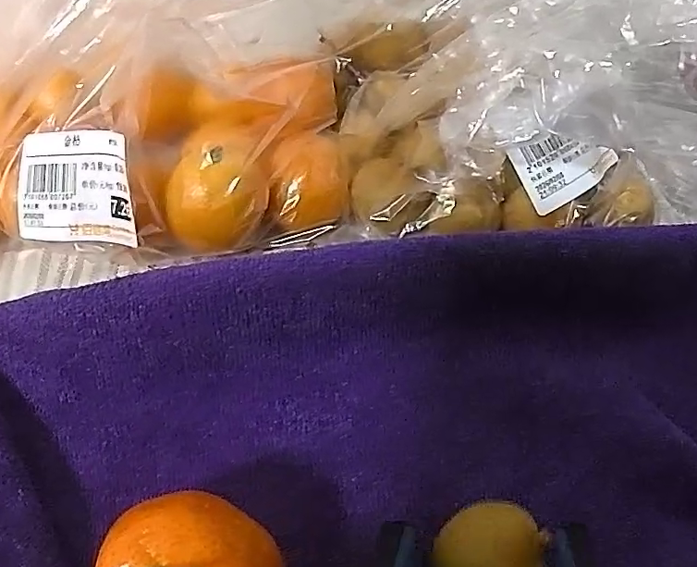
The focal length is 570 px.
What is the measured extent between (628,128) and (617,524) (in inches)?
4.67

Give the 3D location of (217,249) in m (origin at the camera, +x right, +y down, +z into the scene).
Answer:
(-0.040, -0.011, 0.170)

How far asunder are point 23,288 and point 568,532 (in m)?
0.19

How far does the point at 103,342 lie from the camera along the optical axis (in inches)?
5.29

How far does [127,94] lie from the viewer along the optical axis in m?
0.17

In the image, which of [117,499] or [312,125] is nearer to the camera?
[117,499]

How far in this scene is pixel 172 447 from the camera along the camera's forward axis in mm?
139

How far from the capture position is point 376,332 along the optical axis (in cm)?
14.5

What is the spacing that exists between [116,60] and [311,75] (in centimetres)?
6.9

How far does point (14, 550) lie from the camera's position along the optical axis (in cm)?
10.7

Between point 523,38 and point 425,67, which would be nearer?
point 523,38

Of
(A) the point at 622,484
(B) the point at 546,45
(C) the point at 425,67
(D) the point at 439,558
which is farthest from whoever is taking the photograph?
(C) the point at 425,67

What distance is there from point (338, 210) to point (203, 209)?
0.138 feet

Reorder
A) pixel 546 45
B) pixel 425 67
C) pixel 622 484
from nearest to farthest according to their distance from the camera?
pixel 622 484 → pixel 546 45 → pixel 425 67

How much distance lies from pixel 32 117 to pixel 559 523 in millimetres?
211

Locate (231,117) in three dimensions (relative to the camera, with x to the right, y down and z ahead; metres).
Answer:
(-0.040, -0.055, 0.180)

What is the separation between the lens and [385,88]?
7.41 inches

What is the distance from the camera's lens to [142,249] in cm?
17.1

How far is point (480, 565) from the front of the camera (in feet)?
0.34

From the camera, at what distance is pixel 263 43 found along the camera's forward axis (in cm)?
18.7

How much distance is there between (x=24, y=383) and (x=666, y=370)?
18.0 cm

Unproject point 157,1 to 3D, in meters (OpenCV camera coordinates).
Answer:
(-0.067, -0.094, 0.164)
